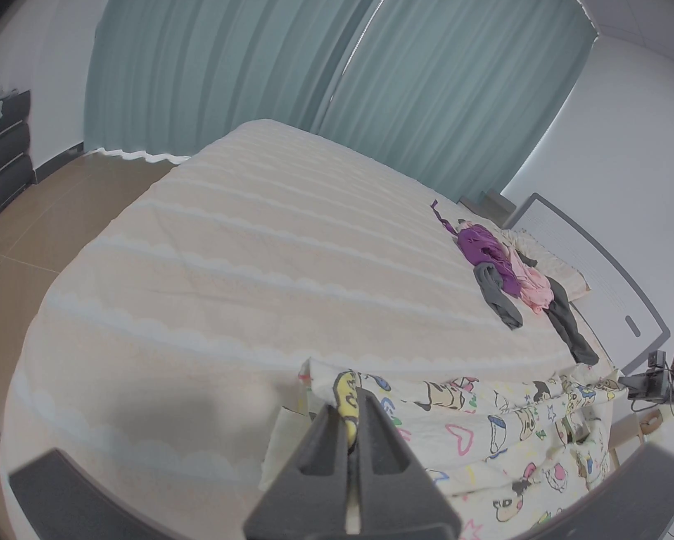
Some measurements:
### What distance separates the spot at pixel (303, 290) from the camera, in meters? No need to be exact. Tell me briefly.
The camera sees the spot at pixel (303, 290) at a depth of 0.20m.

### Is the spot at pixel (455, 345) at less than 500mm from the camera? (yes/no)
Yes

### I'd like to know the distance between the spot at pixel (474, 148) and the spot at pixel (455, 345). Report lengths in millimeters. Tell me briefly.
The spot at pixel (474, 148) and the spot at pixel (455, 345) are 1800mm apart.

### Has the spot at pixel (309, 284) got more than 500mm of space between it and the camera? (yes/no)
No

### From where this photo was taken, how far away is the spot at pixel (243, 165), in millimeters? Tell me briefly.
The spot at pixel (243, 165) is at a depth of 373mm.

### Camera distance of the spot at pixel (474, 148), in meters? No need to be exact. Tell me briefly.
The distance from the camera to the spot at pixel (474, 148) is 1.36m.

